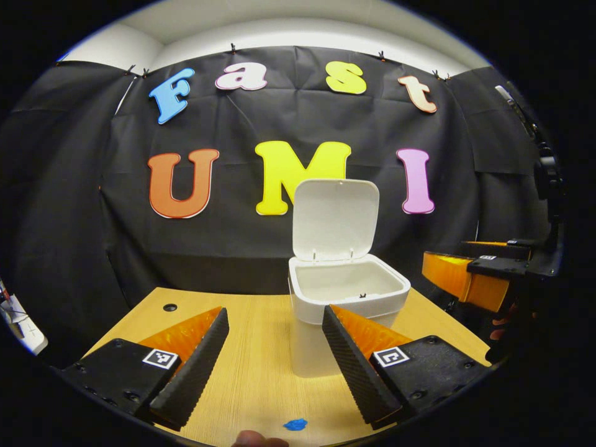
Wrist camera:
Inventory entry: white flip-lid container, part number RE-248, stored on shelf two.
1. Seen from the camera, which is farther off, the surface at x=194, y=184 or the surface at x=323, y=259?
The surface at x=194, y=184
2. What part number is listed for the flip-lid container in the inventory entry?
RE-248
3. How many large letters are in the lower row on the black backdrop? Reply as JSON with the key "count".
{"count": 3}
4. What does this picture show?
It shows a fisheye view past a gripper's fingers of an open white container on a wooden table, in front of a black backdrop with colourful letters.
5. Ranking the surface at x=368, y=363 and the wooden worktop seen at x=256, y=366 by distance from the camera, which comes out farther?
The wooden worktop seen at x=256, y=366
6. From where the camera stands, is the surface at x=262, y=218 or the surface at x=348, y=281 closer?
The surface at x=348, y=281
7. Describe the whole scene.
A white container with its lid open stands on a light wooden table, with black and orange gripper fingers in the foreground. Behind it hangs a black backdrop decorated with colourful letters spelling "Fast UMI". Another gripper with orange parts is visible on the right.
